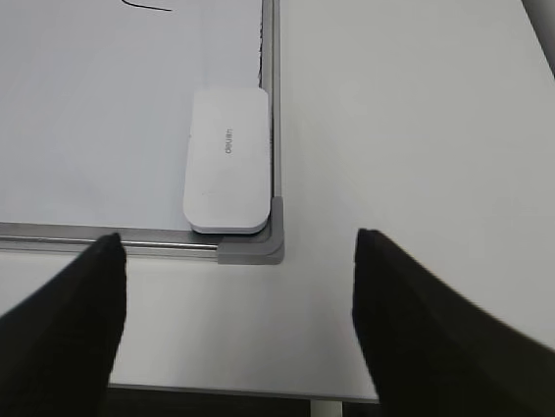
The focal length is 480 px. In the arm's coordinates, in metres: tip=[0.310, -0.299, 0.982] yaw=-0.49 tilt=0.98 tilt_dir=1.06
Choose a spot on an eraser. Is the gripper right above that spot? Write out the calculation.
Eraser: at (227, 160)
Spot straight below the gripper: (222, 382)
Error right in the picture: about 0.003 m
Error up in the picture: about 0.142 m
Picture right, in the arm's axes = (cos(yaw), sin(yaw)) = (cos(-0.49), sin(-0.49)) = (0.882, -0.471)
Picture up, in the arm's axes = (-sin(yaw), cos(yaw)) = (0.471, 0.882)
Move = error right * picture right + error up * picture up = 0.003 * (0.882, -0.471) + 0.142 * (0.471, 0.882) = (0.070, 0.124) m
New position = tip + move = (0.310, -0.299) + (0.070, 0.124) = (0.380, -0.175) m
Distance to move = sqrt(0.070^2 + 0.124^2) = 0.142 m
Lined up (within 0.02 m)? 0.142 >= 0.02, so no
